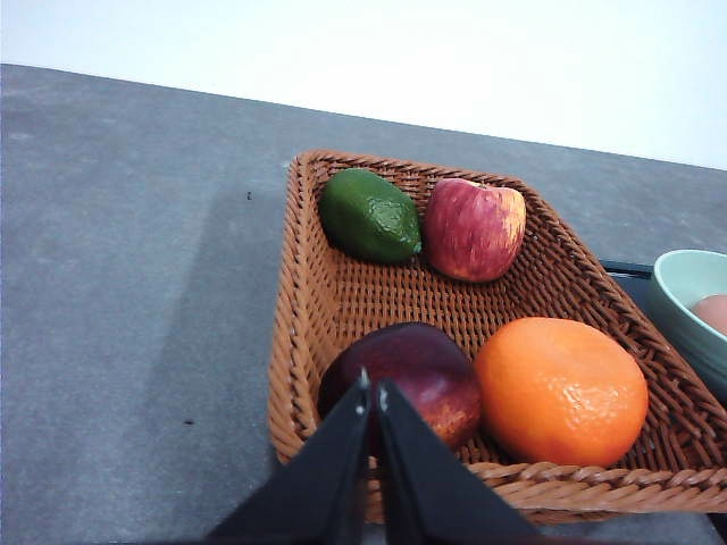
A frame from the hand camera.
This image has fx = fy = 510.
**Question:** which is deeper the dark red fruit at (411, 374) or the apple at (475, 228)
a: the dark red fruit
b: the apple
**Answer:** b

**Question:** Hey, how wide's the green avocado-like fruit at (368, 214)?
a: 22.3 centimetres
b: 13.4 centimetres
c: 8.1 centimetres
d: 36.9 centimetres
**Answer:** c

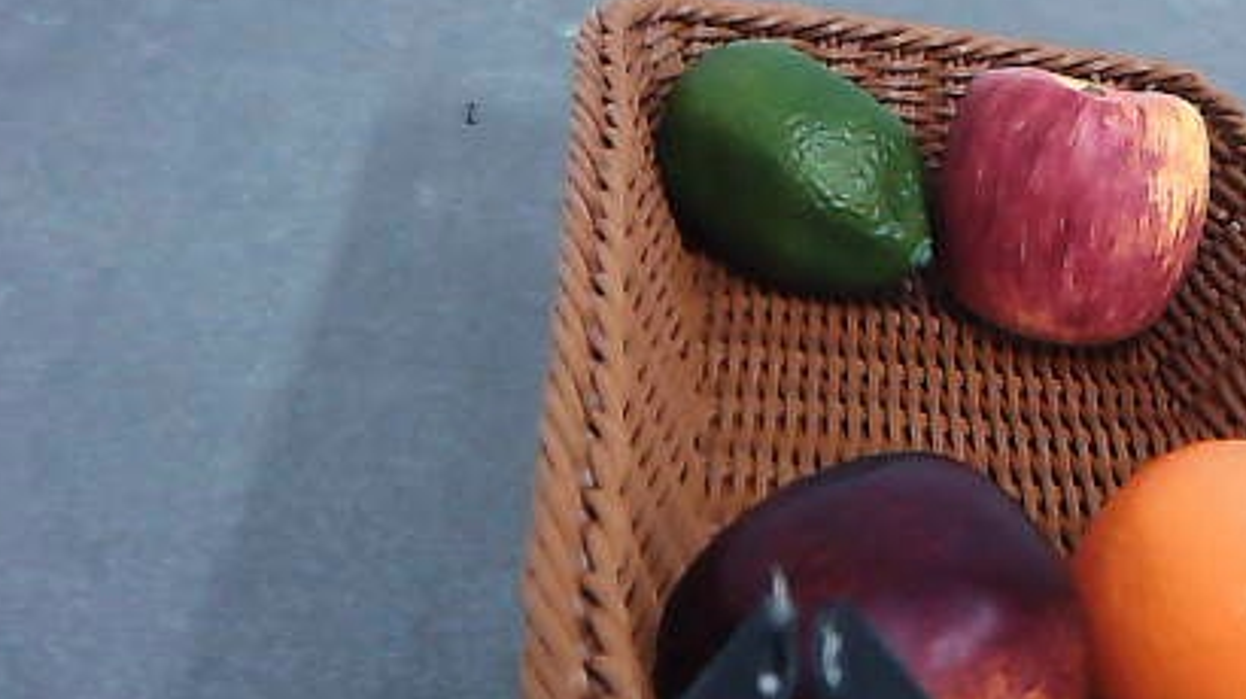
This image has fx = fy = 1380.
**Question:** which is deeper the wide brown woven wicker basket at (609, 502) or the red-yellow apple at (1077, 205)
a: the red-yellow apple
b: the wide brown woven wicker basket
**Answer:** a

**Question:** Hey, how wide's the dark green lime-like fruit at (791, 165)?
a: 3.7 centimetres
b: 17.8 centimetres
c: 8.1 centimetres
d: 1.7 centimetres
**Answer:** c

